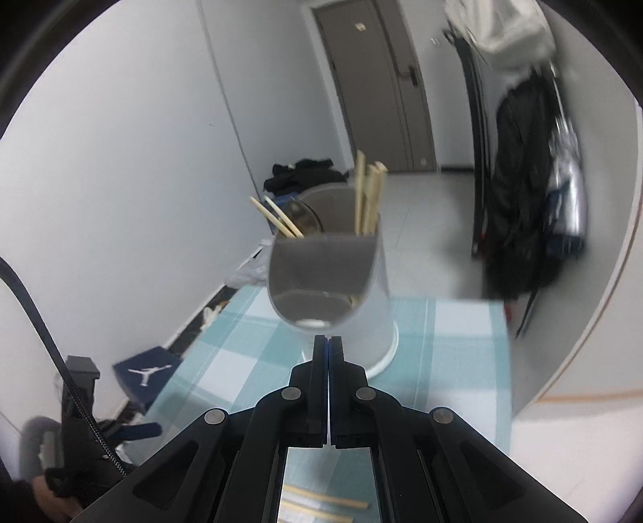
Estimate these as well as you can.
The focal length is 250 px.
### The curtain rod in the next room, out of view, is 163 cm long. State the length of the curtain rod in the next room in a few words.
163 cm

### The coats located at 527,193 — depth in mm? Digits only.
299

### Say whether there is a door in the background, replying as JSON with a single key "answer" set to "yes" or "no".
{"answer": "yes"}

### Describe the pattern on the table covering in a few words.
Teal and white checks

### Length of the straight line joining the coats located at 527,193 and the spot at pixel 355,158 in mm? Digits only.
2240

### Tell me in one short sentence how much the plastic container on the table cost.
I can't tell its price from a photo.

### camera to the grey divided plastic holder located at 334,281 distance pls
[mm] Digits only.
229

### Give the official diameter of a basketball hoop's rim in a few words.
18 inches (about 46 cm)

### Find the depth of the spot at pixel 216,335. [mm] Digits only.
357

